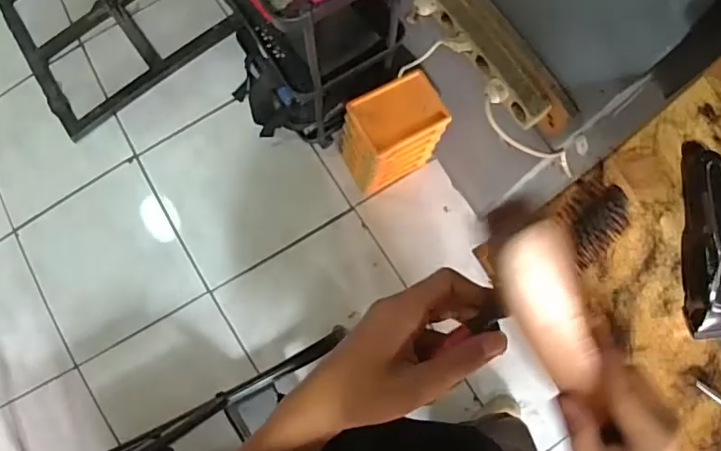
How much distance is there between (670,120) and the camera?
48.1cm

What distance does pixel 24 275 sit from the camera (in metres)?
1.28

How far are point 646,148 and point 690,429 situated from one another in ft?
0.86

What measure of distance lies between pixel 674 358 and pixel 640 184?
0.16 m

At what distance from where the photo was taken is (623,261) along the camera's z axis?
0.46 m

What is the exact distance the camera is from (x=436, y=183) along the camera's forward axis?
4.634 feet

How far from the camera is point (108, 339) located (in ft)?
4.19

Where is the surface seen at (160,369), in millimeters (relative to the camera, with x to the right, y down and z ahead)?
(-465, 353, 1274)

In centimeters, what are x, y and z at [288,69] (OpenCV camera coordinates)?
(-14.3, -31.2, 110.8)

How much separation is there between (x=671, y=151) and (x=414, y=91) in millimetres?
711

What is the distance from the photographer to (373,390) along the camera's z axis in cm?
32.2

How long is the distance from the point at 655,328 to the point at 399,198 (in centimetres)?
97.4

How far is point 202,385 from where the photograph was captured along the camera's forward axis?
4.164 feet

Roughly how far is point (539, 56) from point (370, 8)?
406 millimetres

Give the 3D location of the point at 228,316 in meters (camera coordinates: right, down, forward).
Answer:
(-0.307, 0.219, 1.315)

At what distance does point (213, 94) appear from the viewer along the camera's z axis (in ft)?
4.43

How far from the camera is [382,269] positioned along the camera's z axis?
139.3 centimetres
